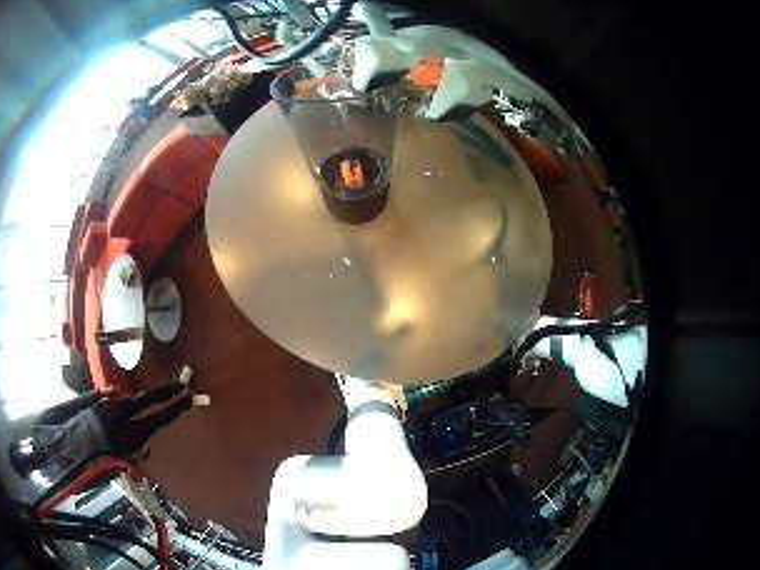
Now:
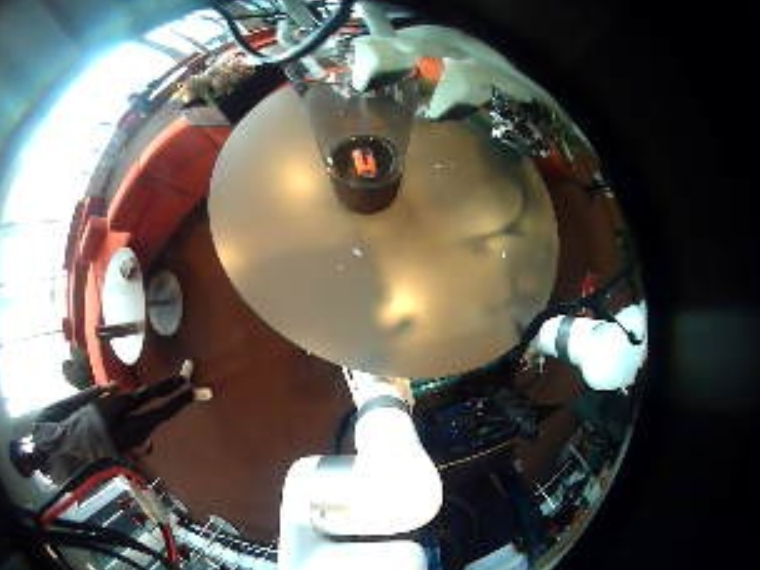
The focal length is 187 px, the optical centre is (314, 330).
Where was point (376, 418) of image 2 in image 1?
[365, 422]
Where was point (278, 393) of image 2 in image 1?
[276, 399]
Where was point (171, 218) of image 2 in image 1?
[170, 225]
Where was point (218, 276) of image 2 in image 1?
[215, 283]
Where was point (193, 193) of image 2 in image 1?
[192, 202]
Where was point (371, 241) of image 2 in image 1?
[362, 250]
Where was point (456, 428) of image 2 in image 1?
[449, 432]
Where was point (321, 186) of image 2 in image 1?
[312, 195]
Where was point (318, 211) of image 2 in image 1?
[311, 220]
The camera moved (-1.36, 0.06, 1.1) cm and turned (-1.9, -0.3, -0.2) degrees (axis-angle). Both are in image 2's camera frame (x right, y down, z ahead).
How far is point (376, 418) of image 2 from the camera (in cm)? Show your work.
Same point in image 1: (365, 422)
Lens distortion: too large to triangulate
Depth: about 23.5 cm
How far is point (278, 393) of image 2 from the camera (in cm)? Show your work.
Same point in image 1: (276, 399)
Lens distortion: small
Without the rotation = (276, 399) rotated by (1.9, 0.3, 0.2) degrees = (277, 392)
Parallax in x = 277 - 278 = -1 px, too small to triangulate
Depth: about 130.0 cm
